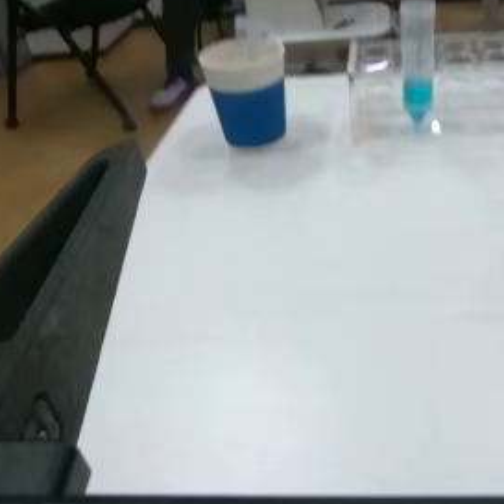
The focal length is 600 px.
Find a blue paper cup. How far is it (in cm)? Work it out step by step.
Position in the image: (240, 61)
Opposite edges: (241, 41), (245, 146)
Size in pixels = sqrt((245 - 241)^2 + (146 - 41)^2) = 105 px
Physical size ≈ 9.7 cm
Depth = focal length * physical size / size in pixels = 600 * 9.7 / 105 = 55.4 cm
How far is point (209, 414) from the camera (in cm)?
32.3
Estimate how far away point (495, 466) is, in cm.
28.3
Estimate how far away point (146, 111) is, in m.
2.469
